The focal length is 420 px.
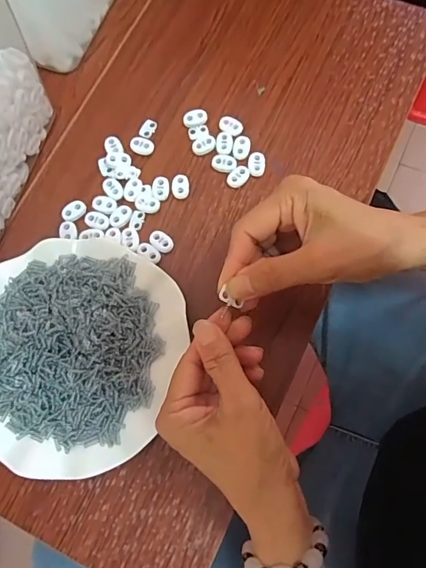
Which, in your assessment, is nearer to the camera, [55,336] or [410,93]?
[55,336]

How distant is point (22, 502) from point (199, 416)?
0.180 meters

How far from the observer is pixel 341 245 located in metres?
0.255

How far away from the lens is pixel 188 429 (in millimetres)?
248

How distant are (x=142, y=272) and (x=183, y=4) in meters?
0.298

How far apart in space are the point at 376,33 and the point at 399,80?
0.199 ft

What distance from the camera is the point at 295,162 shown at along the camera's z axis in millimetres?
395

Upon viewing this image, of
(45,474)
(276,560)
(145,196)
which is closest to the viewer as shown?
(276,560)

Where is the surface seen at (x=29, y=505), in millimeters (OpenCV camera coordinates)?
(-144, 174, 316)

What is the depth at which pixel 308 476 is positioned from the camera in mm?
451

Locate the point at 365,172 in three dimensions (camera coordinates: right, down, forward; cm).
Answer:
(14.0, -10.1, 39.3)

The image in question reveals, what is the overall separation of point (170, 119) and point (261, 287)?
22.7 centimetres

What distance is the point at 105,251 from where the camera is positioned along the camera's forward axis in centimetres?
35.3

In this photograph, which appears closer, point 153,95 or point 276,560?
point 276,560

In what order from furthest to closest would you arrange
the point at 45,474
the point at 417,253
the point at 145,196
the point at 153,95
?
the point at 153,95 > the point at 145,196 > the point at 45,474 > the point at 417,253

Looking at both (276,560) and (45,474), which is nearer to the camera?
(276,560)

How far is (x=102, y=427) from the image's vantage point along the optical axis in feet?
1.021

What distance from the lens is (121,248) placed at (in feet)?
1.154

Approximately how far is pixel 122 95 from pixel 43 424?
31.4 centimetres

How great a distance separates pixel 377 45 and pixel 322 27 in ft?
0.188

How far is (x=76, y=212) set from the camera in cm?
38.1

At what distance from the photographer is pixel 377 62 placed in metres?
0.424

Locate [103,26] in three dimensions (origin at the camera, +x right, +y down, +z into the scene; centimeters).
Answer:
(-11.3, -26.1, 44.4)
